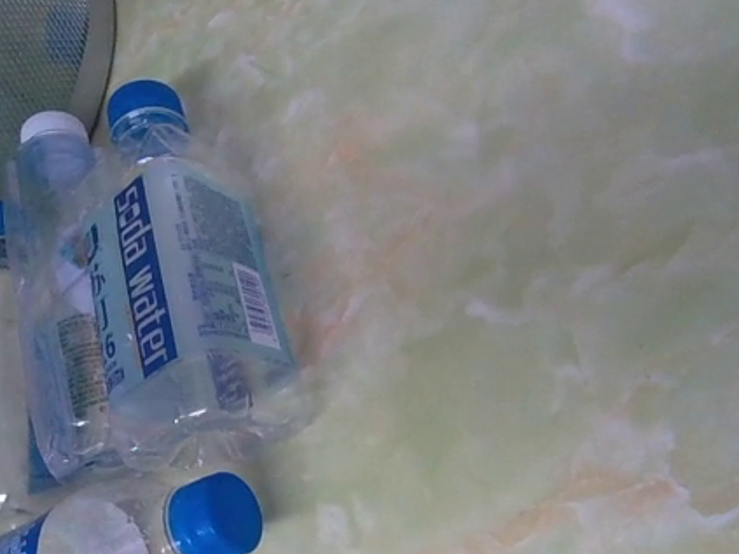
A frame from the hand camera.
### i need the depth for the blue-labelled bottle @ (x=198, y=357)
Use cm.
Roughly 21.4 cm.

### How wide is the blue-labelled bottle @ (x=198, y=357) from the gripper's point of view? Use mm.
roughly 64 mm

